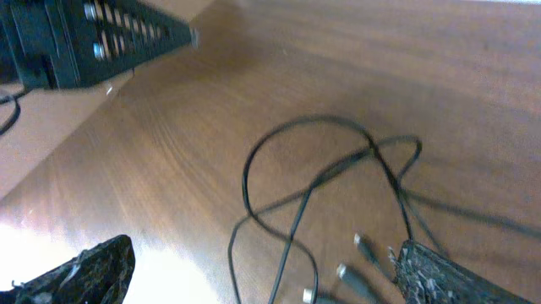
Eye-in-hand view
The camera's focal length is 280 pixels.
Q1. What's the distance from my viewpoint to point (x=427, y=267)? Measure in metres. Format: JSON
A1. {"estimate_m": 0.077}

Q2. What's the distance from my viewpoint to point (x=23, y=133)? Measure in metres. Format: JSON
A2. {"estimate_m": 0.588}

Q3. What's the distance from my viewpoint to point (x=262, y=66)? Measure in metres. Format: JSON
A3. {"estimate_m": 0.466}

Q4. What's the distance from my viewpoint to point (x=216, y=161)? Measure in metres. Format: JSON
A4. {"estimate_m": 0.387}

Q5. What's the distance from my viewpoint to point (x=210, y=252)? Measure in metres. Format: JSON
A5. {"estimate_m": 0.313}

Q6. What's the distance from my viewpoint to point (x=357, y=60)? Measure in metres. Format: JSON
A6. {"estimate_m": 0.378}

